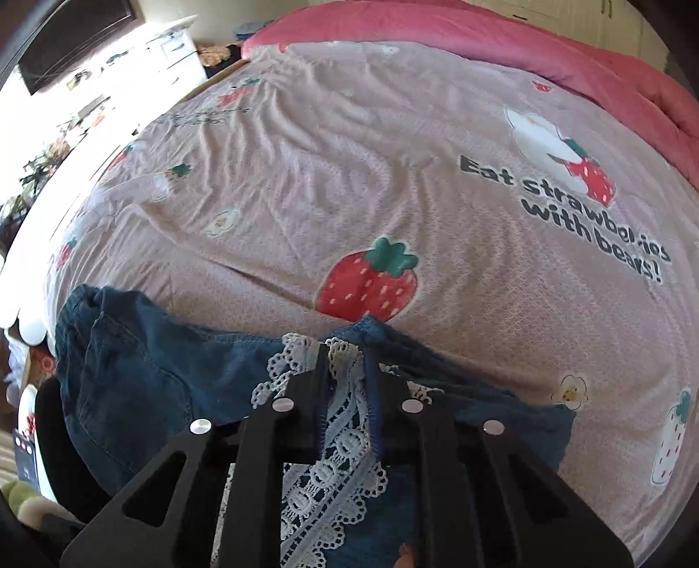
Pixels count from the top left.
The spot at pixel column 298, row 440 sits 6.7 cm from the camera.
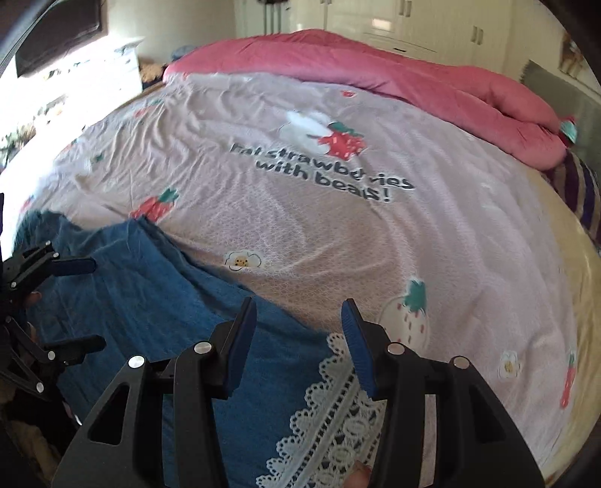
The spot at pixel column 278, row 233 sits 21.3 cm from the camera.
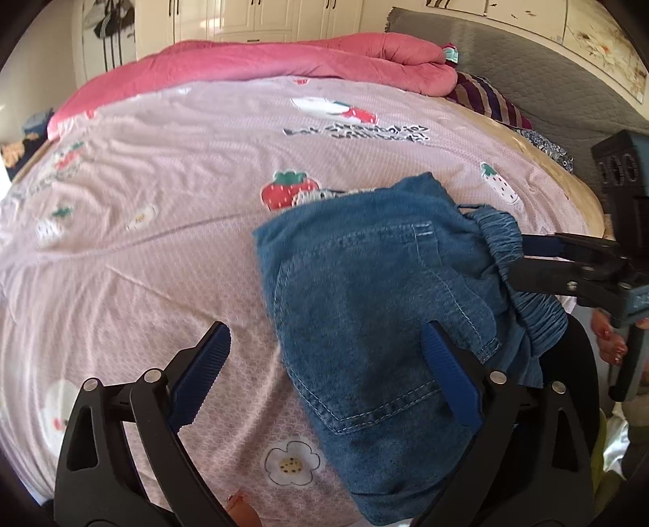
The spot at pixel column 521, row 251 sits 12.4 cm from the camera.
